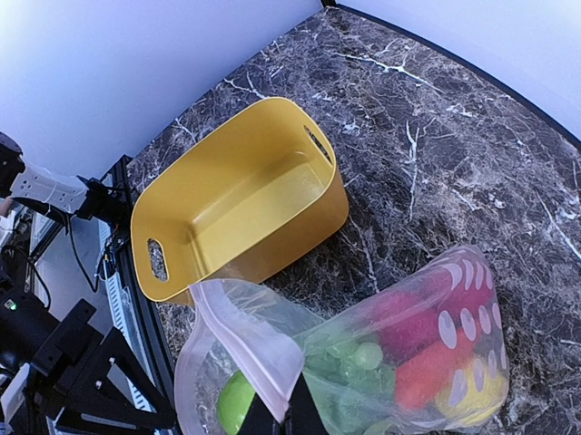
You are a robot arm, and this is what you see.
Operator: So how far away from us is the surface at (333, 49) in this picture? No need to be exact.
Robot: roughly 0.60 m
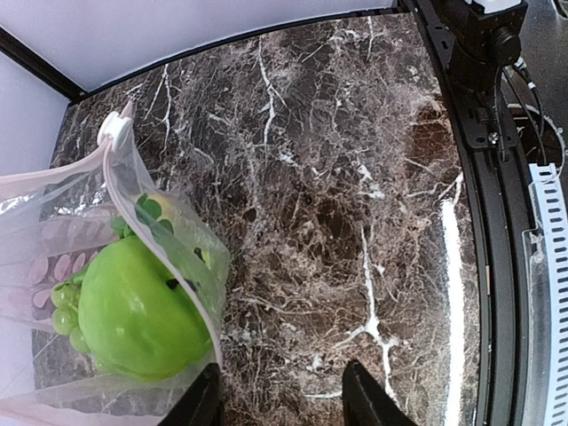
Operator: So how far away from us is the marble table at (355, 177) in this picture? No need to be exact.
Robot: roughly 0.32 m
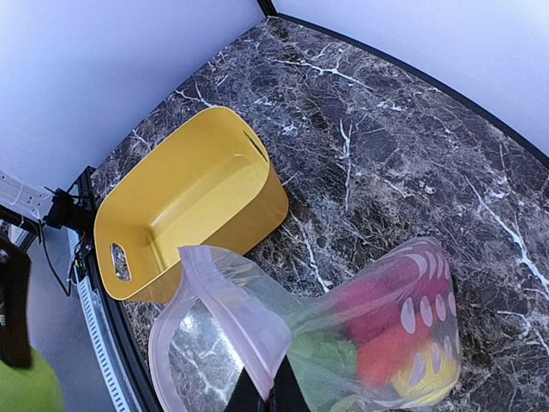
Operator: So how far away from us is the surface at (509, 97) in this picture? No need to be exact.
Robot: roughly 0.32 m
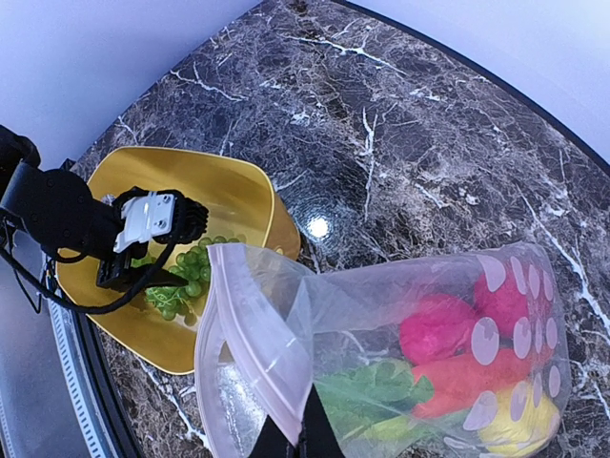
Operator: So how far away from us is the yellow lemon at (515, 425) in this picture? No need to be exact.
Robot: roughly 0.20 m
